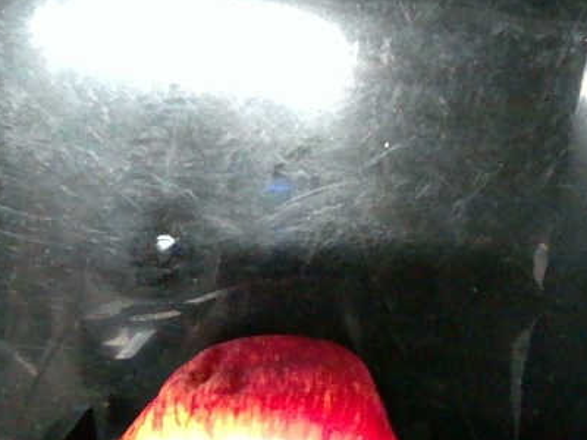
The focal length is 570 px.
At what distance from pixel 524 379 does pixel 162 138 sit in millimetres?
122

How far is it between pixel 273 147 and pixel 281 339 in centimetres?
5.1

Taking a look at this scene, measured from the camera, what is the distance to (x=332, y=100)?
15.3cm

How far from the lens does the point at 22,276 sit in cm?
15.8

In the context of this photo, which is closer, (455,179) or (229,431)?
(229,431)

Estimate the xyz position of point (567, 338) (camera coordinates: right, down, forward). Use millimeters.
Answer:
(77, 33, 160)

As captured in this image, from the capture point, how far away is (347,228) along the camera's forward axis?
0.514 ft

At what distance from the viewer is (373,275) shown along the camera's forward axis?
0.519 ft

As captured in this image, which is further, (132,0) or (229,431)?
(132,0)

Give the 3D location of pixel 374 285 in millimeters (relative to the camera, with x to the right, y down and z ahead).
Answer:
(23, 18, 158)

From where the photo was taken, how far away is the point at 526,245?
0.157 metres

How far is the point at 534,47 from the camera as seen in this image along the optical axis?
0.495ft

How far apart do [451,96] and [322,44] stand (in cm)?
3.8

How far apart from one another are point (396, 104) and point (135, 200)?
76 mm

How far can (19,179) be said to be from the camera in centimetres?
15.5

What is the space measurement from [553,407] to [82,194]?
0.477 ft

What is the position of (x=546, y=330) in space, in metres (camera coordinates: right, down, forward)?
(0.071, 0.031, 0.160)

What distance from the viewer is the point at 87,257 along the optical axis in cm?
15.8

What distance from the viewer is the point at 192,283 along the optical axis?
0.520 ft

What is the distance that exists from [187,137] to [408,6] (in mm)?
69
